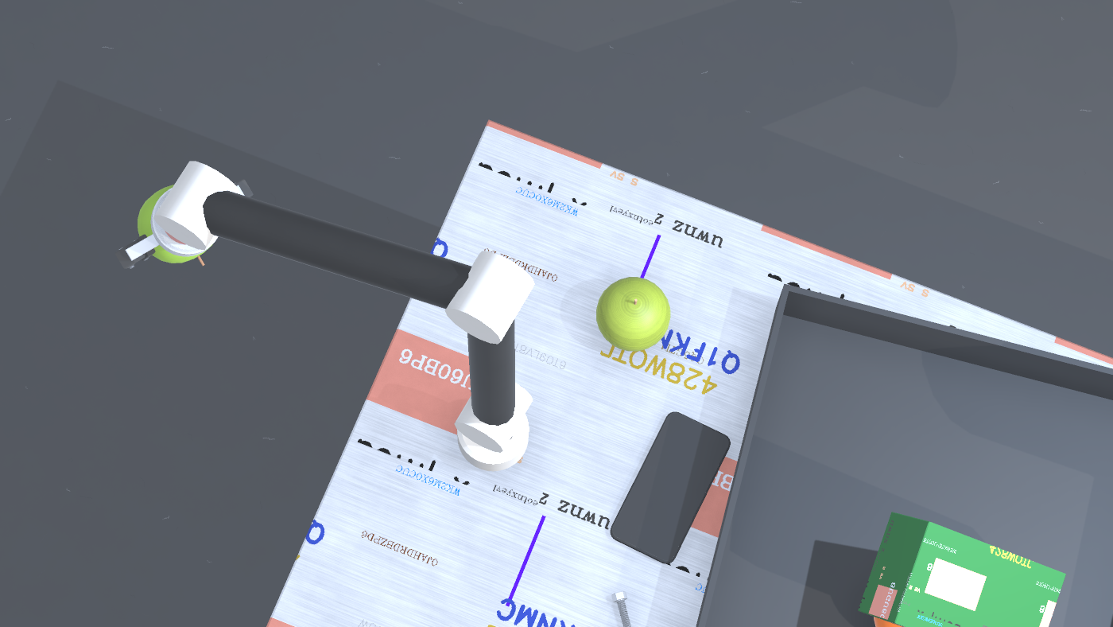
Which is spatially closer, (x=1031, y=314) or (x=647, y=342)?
(x=647, y=342)

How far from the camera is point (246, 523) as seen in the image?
128.19 inches

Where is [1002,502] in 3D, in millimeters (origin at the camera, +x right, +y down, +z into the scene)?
(432, 183, 2604)

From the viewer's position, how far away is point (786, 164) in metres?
3.422

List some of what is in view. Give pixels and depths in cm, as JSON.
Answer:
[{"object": "phone", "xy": [670, 488], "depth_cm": 259.3}, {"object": "box", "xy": [955, 581], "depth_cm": 243.4}]

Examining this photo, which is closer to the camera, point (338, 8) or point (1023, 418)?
point (1023, 418)

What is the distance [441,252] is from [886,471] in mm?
489

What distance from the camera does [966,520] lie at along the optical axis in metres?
2.597

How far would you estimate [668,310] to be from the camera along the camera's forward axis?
8.552 feet

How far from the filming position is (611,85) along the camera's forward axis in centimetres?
344.8

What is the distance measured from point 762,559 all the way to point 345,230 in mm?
584

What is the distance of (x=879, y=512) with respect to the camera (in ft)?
8.521

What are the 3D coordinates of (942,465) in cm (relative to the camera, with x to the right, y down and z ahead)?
(37.6, 14.8, 261.3)

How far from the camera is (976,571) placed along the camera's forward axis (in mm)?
2443

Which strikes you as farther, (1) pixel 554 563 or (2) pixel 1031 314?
(2) pixel 1031 314

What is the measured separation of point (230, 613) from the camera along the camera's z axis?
3.222 metres

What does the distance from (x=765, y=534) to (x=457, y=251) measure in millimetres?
415

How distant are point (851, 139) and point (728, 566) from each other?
999 millimetres
